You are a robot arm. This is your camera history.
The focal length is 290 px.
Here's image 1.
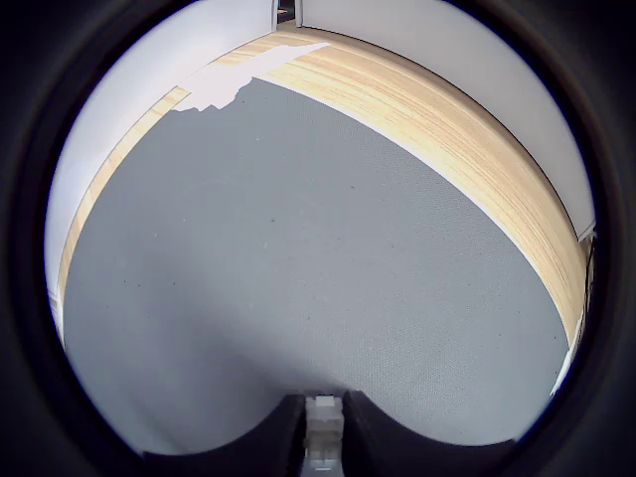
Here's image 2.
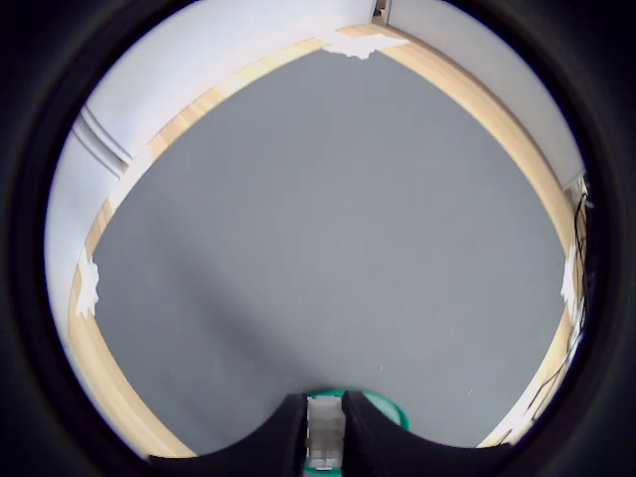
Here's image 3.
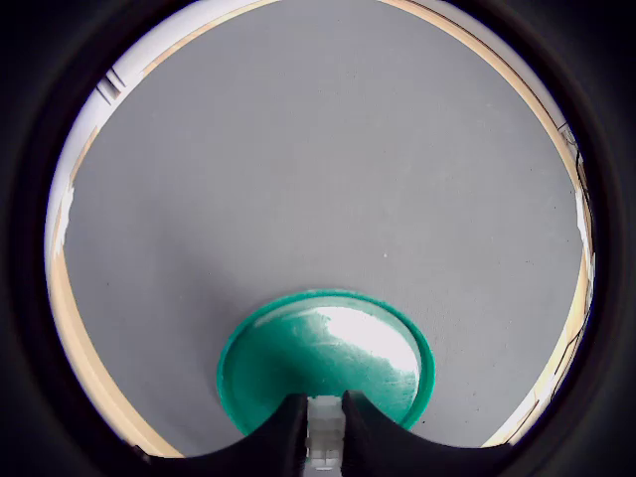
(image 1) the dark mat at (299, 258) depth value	0.098 m
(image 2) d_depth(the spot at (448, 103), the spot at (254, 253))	0.030 m
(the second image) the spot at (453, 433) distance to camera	0.129 m
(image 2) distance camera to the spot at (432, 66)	0.205 m
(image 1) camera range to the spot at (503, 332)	0.088 m
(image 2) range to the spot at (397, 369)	0.145 m
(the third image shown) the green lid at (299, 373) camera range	0.094 m
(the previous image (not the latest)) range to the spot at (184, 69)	0.143 m
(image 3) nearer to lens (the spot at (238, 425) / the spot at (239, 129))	the spot at (238, 425)
